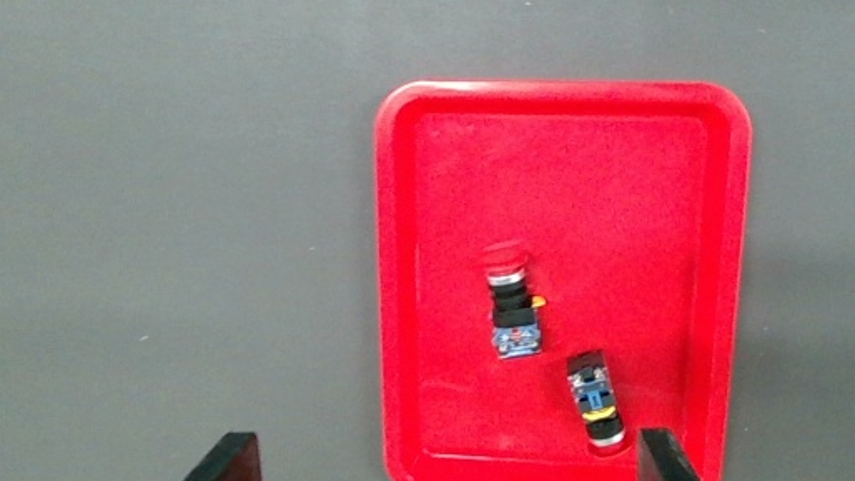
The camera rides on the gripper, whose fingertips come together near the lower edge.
[request] Estimate how far the red tray at x=439, y=238 sits to the left or right of the gripper tips. [cm] Round it.
[reply] My estimate is 3 cm left.
[request] If the end effector travels 20 cm straight along where it's pointed, does it stop short of the red tray at x=439, y=238?
[reply] yes
